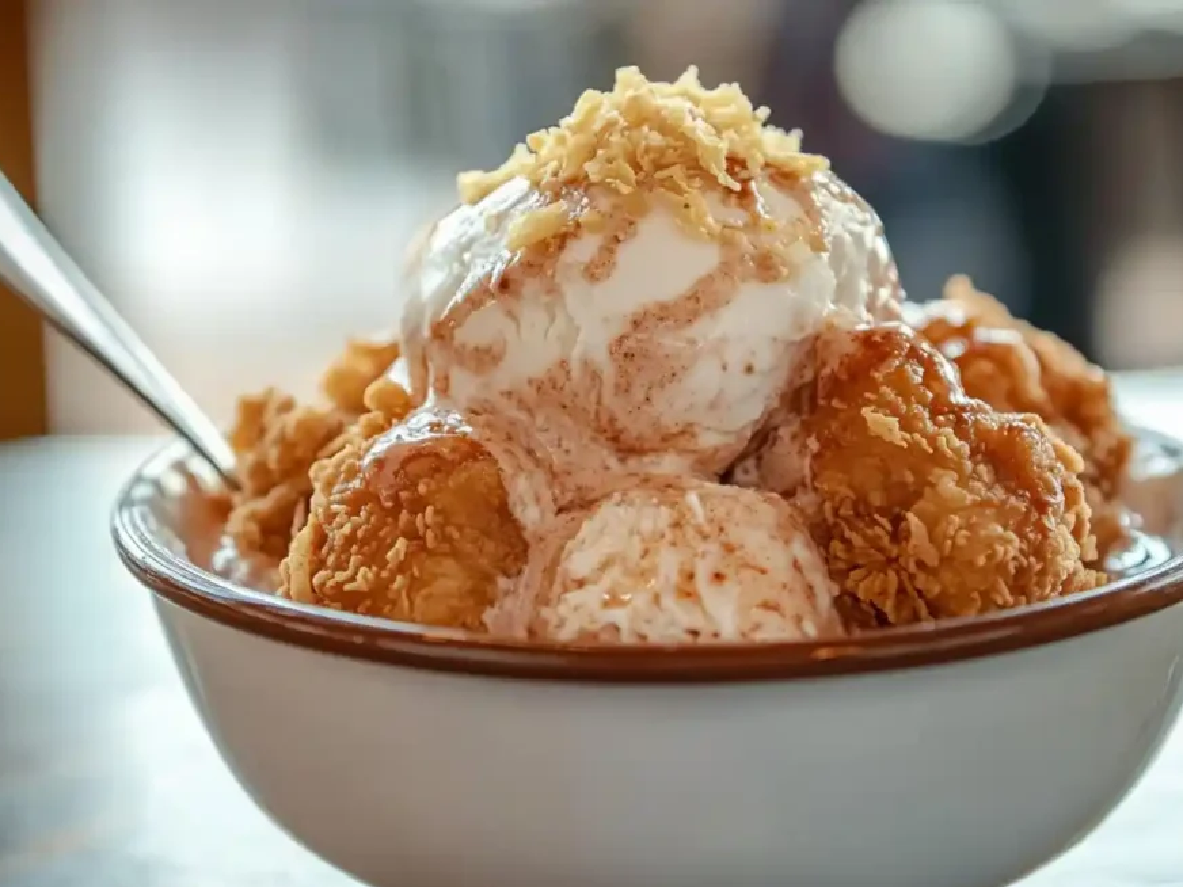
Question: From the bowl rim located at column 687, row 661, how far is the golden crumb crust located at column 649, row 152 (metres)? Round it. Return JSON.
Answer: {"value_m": 0.09}

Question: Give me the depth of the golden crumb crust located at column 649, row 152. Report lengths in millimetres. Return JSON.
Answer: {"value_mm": 315}

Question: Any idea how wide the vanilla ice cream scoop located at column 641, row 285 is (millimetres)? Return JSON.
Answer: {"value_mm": 68}

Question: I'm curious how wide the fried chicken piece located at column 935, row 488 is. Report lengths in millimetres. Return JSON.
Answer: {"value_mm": 43}

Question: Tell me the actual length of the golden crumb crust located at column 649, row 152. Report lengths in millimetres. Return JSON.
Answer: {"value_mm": 49}

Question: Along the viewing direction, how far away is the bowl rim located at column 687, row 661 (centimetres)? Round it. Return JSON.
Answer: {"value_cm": 25}

